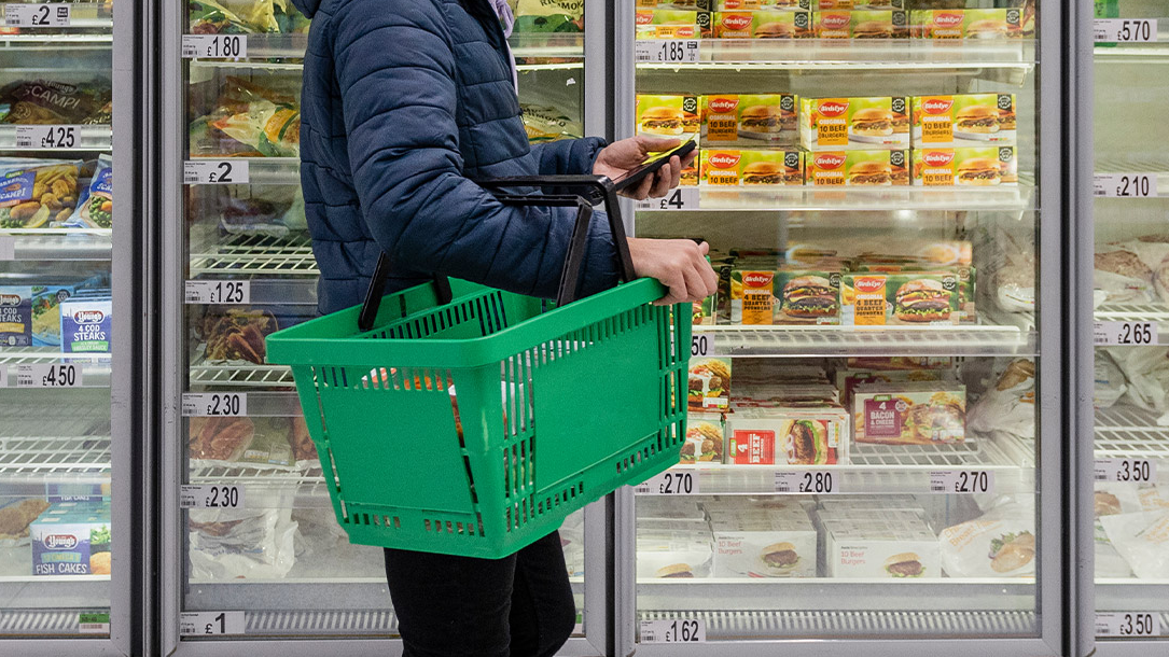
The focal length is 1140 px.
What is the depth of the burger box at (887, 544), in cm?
259.8
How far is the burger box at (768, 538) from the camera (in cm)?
262.9
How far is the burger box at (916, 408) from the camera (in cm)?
265.0
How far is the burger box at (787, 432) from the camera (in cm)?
259.6
